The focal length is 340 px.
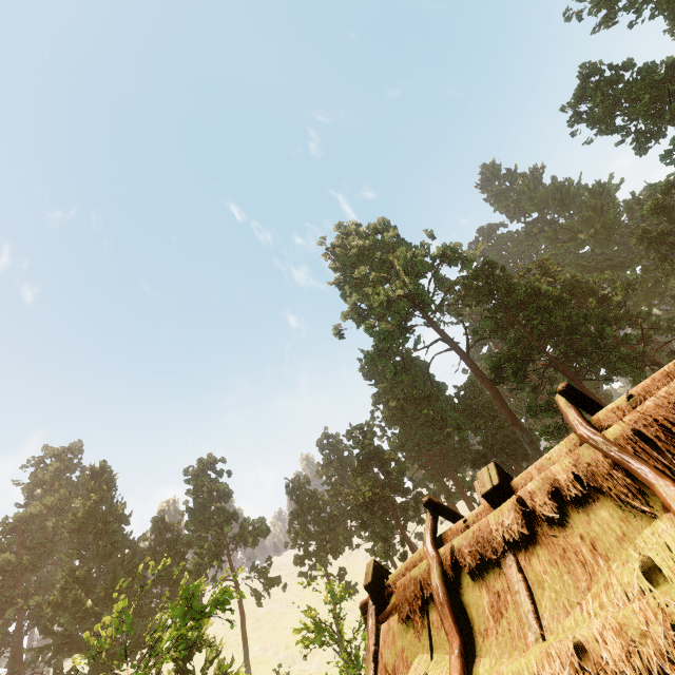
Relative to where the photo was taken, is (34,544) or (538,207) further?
(538,207)

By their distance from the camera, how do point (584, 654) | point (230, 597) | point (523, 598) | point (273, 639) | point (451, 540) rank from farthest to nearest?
point (273, 639) > point (230, 597) > point (451, 540) > point (523, 598) > point (584, 654)

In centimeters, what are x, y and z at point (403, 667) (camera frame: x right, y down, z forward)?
(65, 323, 330)

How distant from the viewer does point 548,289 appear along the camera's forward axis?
107 ft

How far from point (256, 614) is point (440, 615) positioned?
88984 mm

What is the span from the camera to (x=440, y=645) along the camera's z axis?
309 cm

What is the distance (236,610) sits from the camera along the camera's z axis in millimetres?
74375

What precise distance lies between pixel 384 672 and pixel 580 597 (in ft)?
7.60

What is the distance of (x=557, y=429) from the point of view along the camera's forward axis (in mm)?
27750

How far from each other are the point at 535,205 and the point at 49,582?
96.2 metres

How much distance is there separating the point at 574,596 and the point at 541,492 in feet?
2.45

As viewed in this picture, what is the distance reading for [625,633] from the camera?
1.90 m

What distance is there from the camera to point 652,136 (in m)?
33.8

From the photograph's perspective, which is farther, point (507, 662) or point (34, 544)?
point (34, 544)

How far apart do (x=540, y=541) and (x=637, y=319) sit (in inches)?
1610

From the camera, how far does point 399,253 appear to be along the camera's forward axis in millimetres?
38906

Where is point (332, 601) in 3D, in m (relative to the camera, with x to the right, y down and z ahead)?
(-0.32, 17.98, 22.97)

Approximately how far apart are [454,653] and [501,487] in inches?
55.1

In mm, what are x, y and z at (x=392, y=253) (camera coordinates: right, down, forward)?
(7316, -11079, 44594)

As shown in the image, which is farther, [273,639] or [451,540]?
[273,639]

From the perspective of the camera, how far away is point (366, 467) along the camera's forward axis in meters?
40.3

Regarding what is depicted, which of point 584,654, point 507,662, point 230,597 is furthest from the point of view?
point 230,597

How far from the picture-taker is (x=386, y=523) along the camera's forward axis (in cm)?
3847
